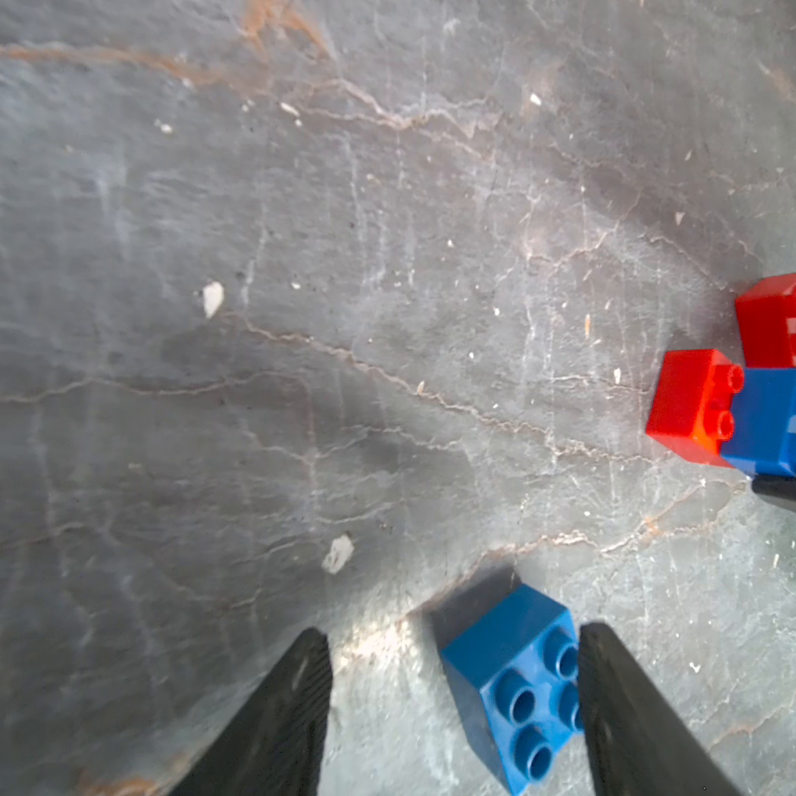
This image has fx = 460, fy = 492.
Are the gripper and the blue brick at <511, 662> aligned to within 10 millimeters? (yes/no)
No.

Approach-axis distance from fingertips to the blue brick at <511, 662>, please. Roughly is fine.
1 centimeter.

